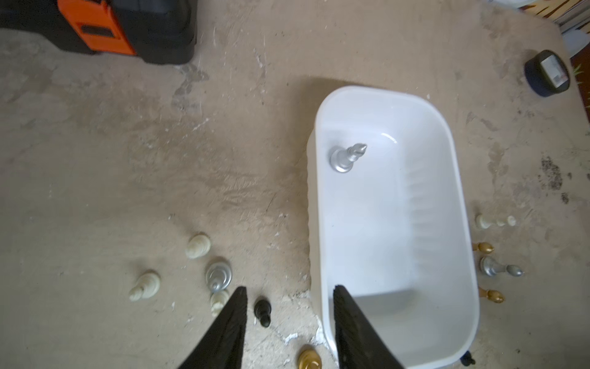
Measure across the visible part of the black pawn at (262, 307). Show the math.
True size ≈ 2.6 cm
Edge pixels: (262, 298), (262, 325)
Size in pixels = 325 - 298 = 27 px
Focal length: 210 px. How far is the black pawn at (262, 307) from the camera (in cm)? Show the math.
Distance from the camera = focal length · true size / size in pixels = 210 · 2.6 / 27 = 20.2 cm
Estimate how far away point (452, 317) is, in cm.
21.1
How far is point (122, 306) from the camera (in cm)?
18.6
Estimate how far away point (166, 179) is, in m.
0.213
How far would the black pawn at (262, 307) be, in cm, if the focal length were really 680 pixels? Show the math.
Distance from the camera = focal length · true size / size in pixels = 680 · 2.6 / 27 = 65.5 cm
